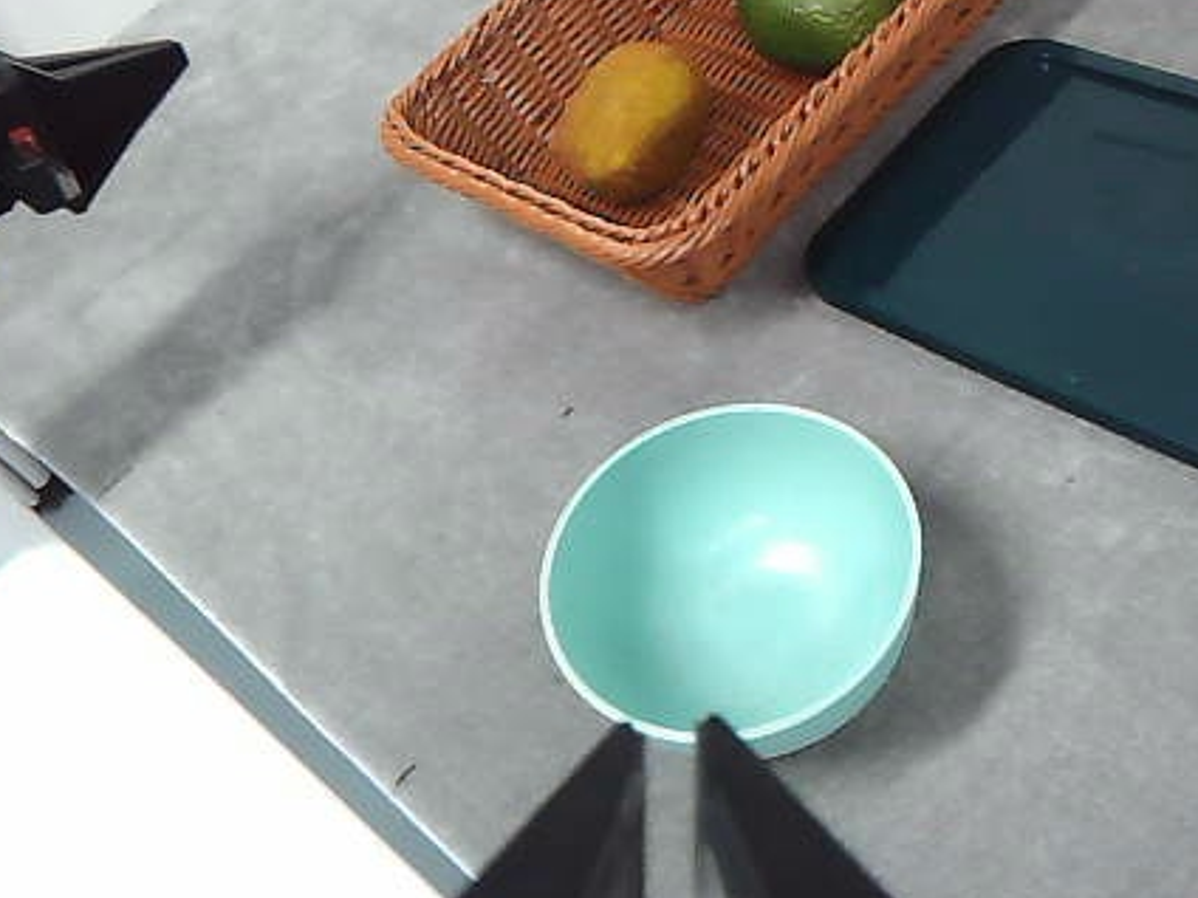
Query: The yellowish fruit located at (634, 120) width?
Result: About 0.057 meters.
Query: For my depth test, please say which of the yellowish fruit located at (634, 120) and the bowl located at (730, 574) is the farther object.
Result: It's the yellowish fruit.
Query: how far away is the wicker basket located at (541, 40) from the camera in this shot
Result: Its depth is about 0.595 meters.
